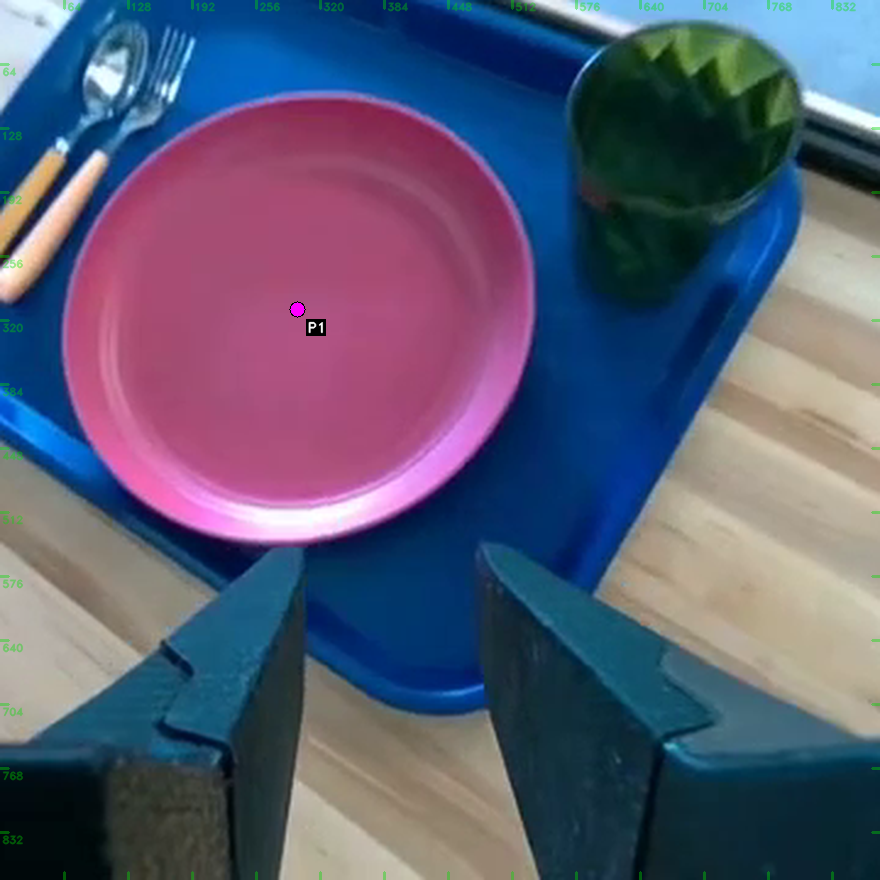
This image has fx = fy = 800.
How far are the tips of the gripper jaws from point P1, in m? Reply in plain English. The distance from the fingertips to point P1 is 0.348 m.
